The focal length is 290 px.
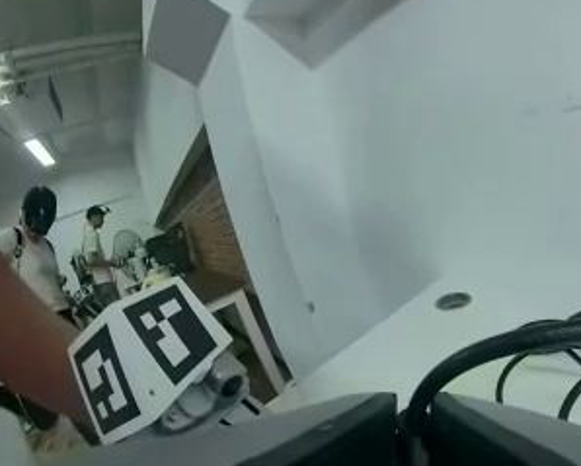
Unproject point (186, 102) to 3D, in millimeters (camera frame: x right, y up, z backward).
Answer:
(-548, 633, -1517)

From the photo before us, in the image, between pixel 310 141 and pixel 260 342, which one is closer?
pixel 310 141

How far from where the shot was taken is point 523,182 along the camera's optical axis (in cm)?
36.7

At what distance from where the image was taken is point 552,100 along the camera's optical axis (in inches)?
11.57

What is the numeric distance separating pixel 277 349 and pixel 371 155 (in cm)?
175.0

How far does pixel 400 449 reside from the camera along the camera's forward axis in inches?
3.67

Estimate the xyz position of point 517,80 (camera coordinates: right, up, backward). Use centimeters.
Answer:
(32.3, 25.1, -33.5)

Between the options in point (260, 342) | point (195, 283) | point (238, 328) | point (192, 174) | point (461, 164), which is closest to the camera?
point (461, 164)

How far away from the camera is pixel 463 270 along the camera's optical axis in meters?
0.52

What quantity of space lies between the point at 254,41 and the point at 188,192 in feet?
6.59

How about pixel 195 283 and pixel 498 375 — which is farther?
pixel 195 283

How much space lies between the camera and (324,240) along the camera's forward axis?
78.4 centimetres

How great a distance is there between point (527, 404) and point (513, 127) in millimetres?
408

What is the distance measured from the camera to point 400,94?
1.798 feet

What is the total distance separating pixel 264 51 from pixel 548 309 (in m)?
0.85

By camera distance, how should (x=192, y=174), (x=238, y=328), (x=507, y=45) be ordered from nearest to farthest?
(x=507, y=45)
(x=192, y=174)
(x=238, y=328)

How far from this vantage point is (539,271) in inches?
14.64

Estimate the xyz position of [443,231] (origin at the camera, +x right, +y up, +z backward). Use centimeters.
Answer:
(30.3, 0.7, -54.3)

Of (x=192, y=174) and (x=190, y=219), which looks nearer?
(x=192, y=174)

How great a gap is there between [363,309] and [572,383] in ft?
2.12

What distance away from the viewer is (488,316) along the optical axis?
0.37m

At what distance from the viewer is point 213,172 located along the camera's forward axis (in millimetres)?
1861

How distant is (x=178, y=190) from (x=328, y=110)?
2239mm
